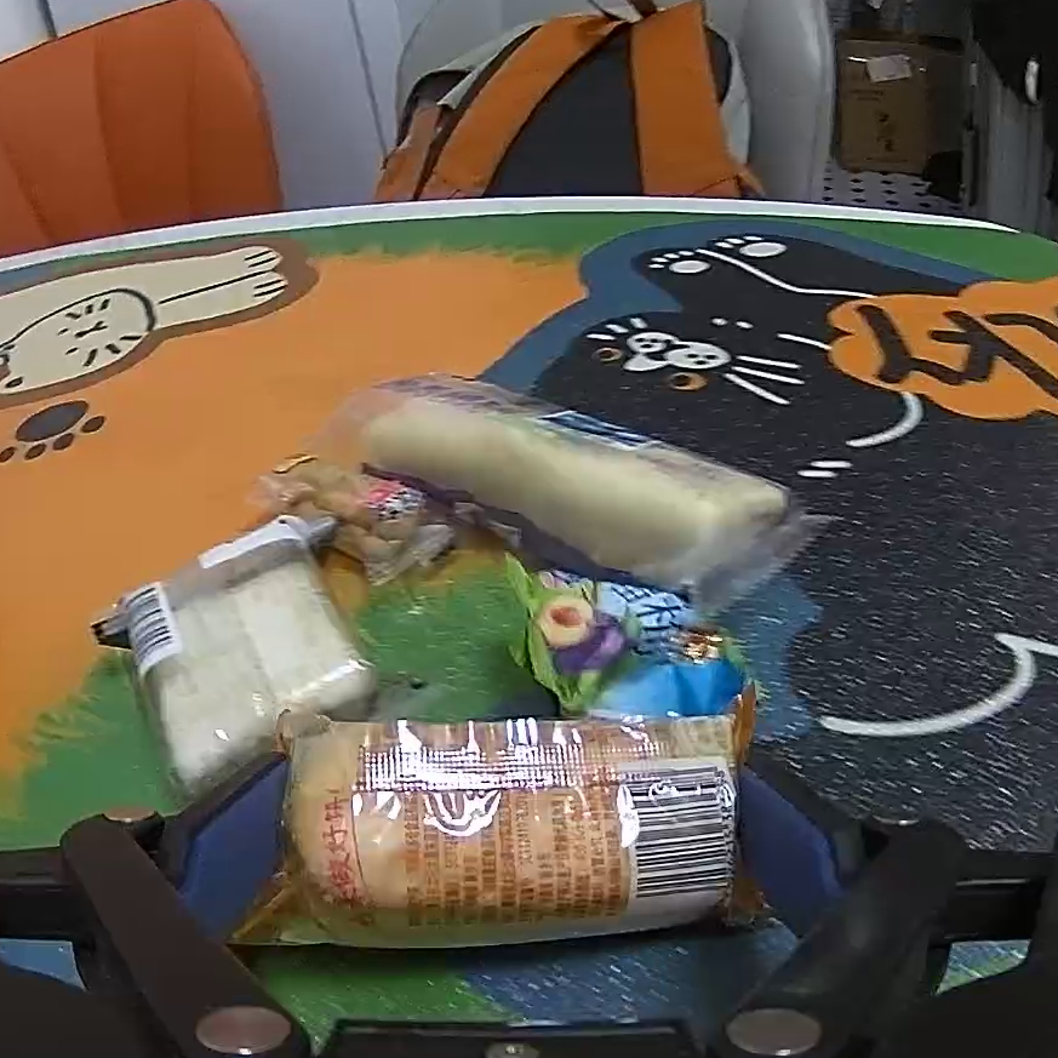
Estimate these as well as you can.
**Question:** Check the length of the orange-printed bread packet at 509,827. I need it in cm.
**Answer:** About 6.6 centimetres

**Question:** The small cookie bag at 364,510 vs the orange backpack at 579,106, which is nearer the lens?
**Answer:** The small cookie bag

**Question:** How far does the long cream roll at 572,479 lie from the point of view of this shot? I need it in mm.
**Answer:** About 223 millimetres

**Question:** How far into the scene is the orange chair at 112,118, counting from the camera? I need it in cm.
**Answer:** About 100.6 centimetres

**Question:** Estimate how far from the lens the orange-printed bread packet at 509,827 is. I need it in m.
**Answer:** About 0.125 metres

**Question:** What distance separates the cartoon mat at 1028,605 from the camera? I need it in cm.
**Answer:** About 20.5 centimetres

